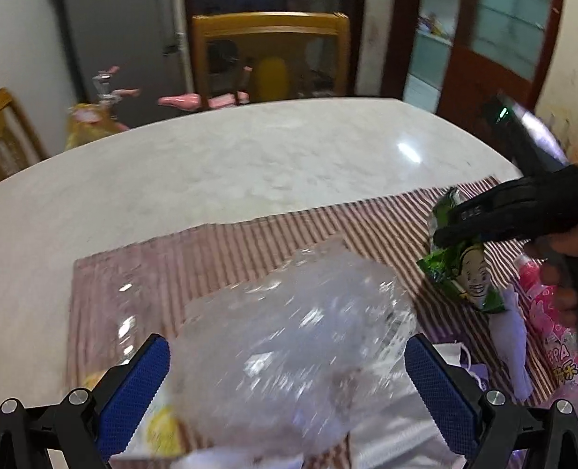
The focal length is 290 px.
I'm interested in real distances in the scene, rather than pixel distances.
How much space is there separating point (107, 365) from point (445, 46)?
14.419 feet

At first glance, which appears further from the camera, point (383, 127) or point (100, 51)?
point (100, 51)

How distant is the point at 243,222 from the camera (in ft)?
1.055

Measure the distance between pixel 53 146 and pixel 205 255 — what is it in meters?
1.294

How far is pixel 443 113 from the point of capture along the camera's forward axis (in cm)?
188.2

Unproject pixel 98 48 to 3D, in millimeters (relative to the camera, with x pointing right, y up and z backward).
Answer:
(-1012, 1023, -1053)

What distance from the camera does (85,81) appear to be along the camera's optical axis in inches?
45.15

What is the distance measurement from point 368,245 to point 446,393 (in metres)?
0.237

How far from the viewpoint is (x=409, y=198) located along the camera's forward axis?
1.188 feet

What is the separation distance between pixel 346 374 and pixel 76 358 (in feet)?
0.806

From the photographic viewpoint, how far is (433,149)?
18.51 inches

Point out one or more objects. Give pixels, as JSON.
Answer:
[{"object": "clear bag", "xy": [288, 349]}]

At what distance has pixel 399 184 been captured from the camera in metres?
0.385

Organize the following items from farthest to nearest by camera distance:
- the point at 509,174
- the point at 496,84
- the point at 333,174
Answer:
the point at 496,84
the point at 509,174
the point at 333,174

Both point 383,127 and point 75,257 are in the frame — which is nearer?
point 75,257

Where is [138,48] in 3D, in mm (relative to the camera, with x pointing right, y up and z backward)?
(-796, 1018, -1159)

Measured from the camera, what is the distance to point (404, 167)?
41.8 centimetres

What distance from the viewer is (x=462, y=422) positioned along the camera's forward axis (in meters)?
0.061
